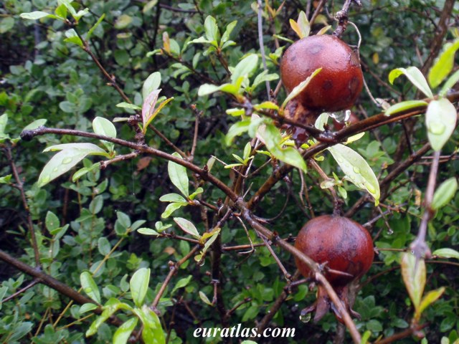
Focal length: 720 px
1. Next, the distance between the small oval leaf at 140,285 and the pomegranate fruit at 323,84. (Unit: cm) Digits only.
20.3
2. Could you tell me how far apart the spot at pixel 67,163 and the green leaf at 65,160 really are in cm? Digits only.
0.3
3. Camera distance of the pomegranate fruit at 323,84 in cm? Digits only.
52.9
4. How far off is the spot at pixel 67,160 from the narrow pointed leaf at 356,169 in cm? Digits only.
21.7
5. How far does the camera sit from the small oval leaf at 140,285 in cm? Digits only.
54.0
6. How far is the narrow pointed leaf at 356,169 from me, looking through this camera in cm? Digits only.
54.4
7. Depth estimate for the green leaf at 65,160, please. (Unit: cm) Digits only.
52.6
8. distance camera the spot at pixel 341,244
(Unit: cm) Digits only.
54.0
